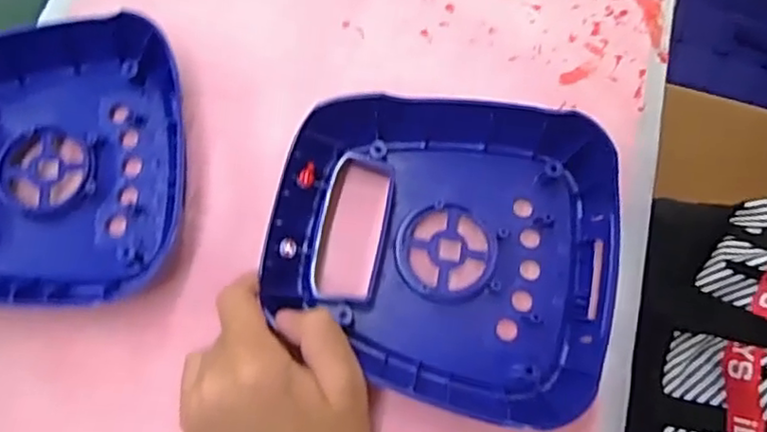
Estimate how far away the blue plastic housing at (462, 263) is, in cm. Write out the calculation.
Edges: (258, 270), (618, 270)
Actual span ≈ 19.8 cm
Span in pixels = 618 − 258 = 360 px
Focal length ≈ 640 px
Depth = focal length × actual span / span in pixels = 640 × 19.8 / 360 = 35.2 cm
